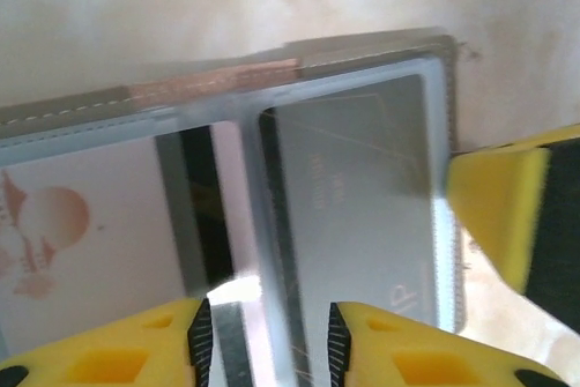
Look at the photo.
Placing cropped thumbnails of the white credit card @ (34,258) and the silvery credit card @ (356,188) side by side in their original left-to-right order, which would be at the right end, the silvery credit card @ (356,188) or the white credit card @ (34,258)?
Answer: the silvery credit card
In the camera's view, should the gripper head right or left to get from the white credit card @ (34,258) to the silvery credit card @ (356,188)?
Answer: right
